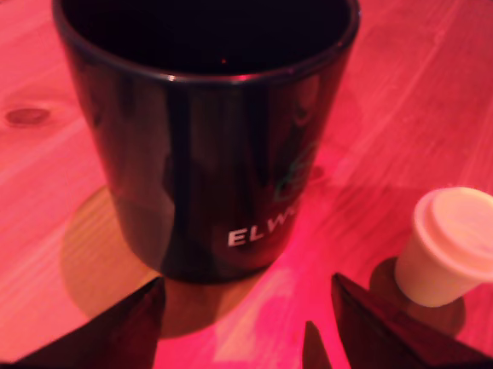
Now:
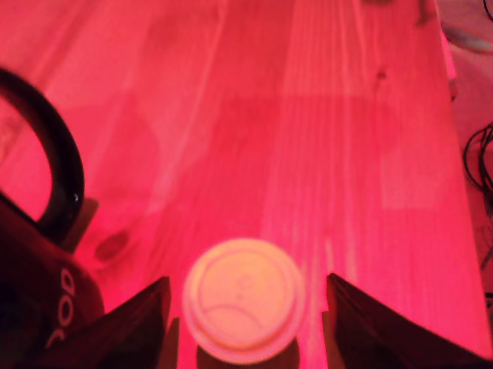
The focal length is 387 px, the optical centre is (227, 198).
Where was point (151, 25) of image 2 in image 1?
[371, 29]
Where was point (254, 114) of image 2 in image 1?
[456, 123]
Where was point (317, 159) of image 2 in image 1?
out of view
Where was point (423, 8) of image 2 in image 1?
out of view
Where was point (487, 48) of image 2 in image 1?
out of view
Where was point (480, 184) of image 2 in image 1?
out of view
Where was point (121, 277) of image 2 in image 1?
[312, 199]
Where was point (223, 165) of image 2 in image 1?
[419, 151]
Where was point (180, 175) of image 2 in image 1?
[377, 144]
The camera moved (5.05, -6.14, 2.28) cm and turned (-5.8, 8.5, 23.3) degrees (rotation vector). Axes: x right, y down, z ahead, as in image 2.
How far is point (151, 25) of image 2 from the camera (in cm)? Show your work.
In image 1: (371, 29)
Lens distortion: small
Corrected for the turn = (371, 29) rotated by (5.8, -8.5, -23.3) degrees = (229, -47)
Disparity in x = 229 - 151 = 78 px
Pixels from centre = 229 - 227 = 2 px
Depth = (focal length * move right - pixels from centre * move ahead) / disparity = (387 * 5.05 - 2 * 2.28) / 78 = (1954.35 - 4.56) / 78 = 1949.79 / 78 = 25.0 cm
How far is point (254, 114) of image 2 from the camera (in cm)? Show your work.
In image 1: (456, 123)
Lens distortion: small
Corrected for the turn = (456, 123) rotated by (5.8, -8.5, -23.3) degrees = (339, 17)
Disparity in y = 17 - 114 = -97 px
Pixels from centre = 17 - 198 = -181 px
Depth = (focal length * move down - pixels from centre * move ahead) / disparity = (387 * (-6.14) - (-181) * 2.28) / (-97) = (-2376.18 - (-412.68)) / (-97) = -1963.5 / (-97) = 20.2 cm
